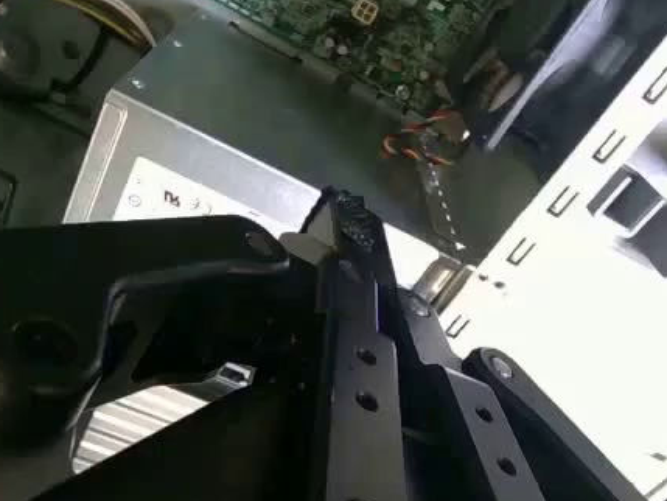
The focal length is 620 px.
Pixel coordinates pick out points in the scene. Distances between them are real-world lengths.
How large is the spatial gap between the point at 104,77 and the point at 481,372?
31.0 cm

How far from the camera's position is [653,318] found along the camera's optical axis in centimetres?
44.2

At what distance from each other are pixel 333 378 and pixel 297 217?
0.472 ft

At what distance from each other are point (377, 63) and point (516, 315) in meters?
0.209

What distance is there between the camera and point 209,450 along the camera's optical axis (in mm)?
72

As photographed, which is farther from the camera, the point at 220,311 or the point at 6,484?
the point at 220,311

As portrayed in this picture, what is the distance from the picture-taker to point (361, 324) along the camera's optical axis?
0.330 ft

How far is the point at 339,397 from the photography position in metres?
0.080

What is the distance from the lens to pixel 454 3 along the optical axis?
321mm

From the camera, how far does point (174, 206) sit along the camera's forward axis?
0.221m

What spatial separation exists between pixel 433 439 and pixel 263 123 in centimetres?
17.4

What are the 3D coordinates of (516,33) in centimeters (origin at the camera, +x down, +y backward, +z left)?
(-8.2, -23.4, -7.0)

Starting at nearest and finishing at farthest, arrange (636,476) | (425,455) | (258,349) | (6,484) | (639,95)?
(6,484) → (425,455) → (258,349) → (639,95) → (636,476)

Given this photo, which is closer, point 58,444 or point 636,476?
point 58,444

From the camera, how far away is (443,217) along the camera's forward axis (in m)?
0.260

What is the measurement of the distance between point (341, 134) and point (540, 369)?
280 mm

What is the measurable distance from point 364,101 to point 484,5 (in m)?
0.080

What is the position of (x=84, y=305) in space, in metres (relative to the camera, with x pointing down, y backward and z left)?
(0.007, -0.077, 0.031)

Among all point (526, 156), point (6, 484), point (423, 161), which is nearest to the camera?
point (6, 484)

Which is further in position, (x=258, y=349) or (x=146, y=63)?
(x=146, y=63)

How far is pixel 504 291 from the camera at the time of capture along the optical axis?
0.223 m

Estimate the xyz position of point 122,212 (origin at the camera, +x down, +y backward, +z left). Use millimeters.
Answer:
(-14, -223, 77)

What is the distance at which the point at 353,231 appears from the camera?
0.466 ft
